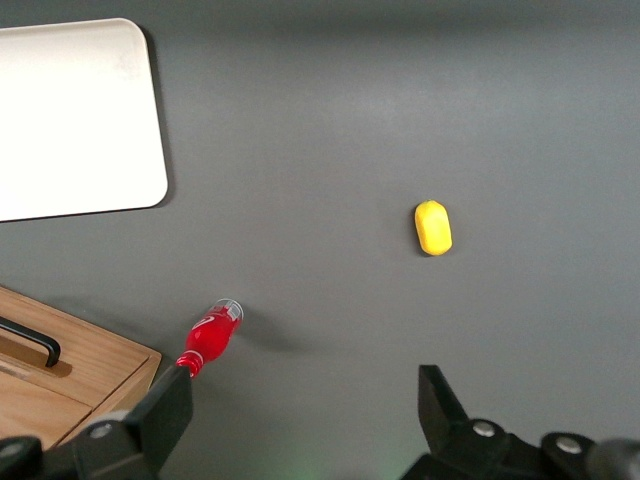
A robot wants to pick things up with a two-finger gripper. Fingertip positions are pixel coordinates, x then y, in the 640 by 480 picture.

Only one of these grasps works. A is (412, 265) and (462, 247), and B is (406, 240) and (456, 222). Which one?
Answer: B

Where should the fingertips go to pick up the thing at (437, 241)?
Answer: [[409, 232], [450, 221]]

